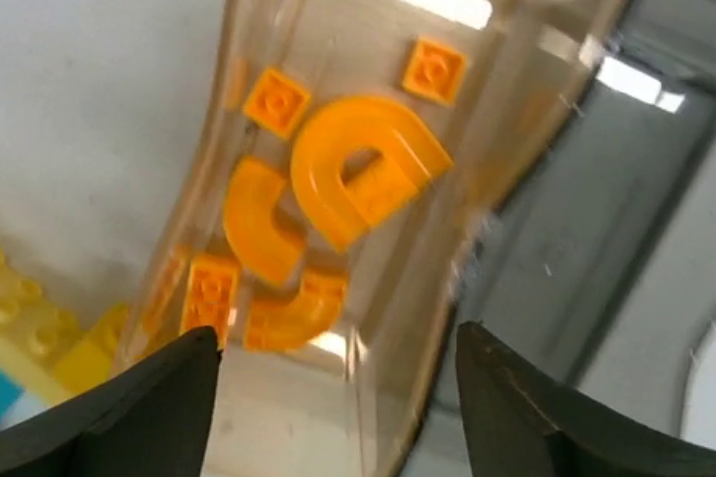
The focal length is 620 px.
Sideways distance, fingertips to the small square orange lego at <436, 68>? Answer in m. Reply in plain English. Taken left-right from the claw, the small square orange lego at <436, 68> is located 0.030 meters to the right.
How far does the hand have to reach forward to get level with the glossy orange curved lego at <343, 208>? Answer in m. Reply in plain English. Ignoring sideways offset, the glossy orange curved lego at <343, 208> is ahead of the fingertips along the gripper's axis by 0.059 meters.
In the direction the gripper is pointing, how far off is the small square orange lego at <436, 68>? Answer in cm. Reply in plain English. The along-axis distance from the fingertips to the small square orange lego at <436, 68> works out to 8.5 centimeters.
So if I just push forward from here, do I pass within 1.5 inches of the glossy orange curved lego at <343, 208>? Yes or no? Yes.
